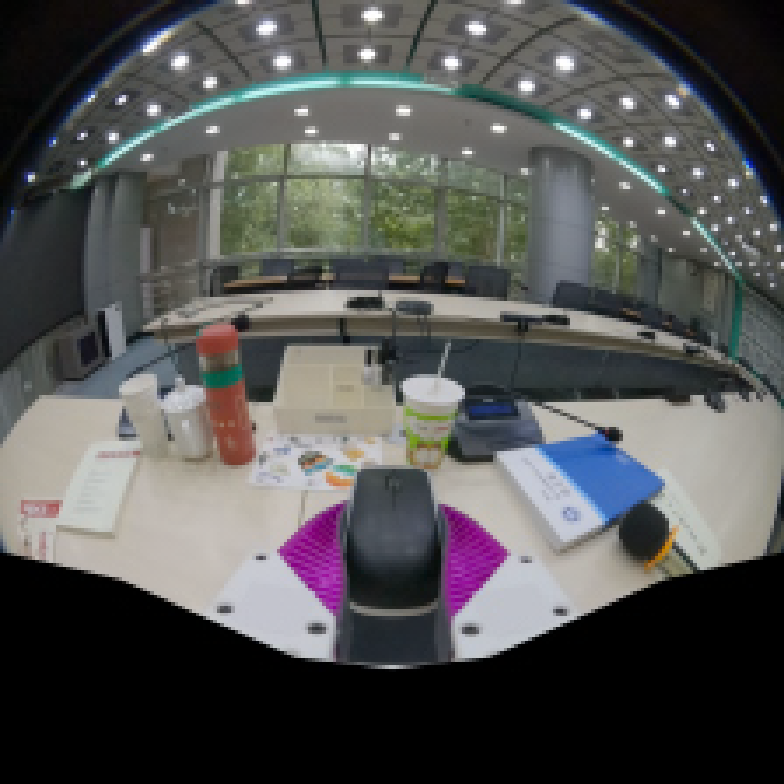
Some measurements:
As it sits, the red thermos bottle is 22 centimeters tall.
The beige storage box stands 11 centimeters high.
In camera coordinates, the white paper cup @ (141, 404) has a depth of 38 centimeters.
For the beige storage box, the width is 22 centimeters.
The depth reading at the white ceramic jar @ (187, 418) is 40 centimeters.
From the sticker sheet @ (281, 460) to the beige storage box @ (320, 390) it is 16 centimeters.
